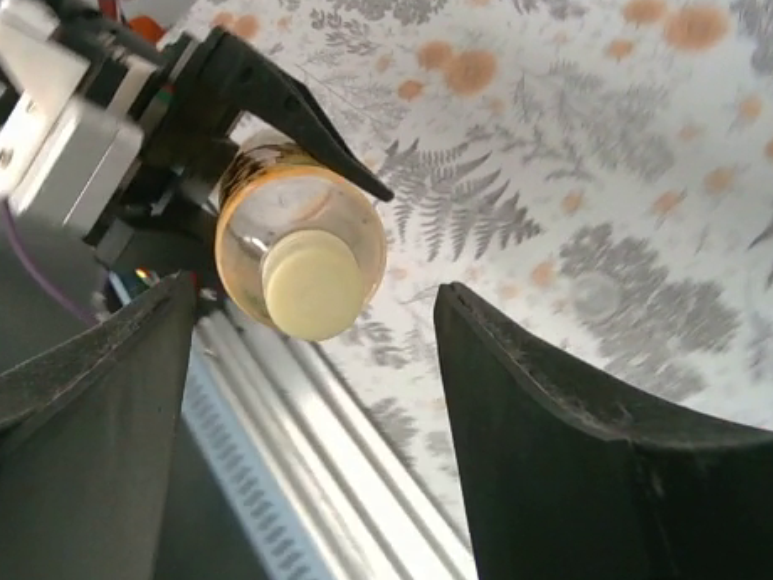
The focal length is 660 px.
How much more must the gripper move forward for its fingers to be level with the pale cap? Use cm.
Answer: 2.7 cm
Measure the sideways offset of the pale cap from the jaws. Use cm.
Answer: left: 0.2 cm
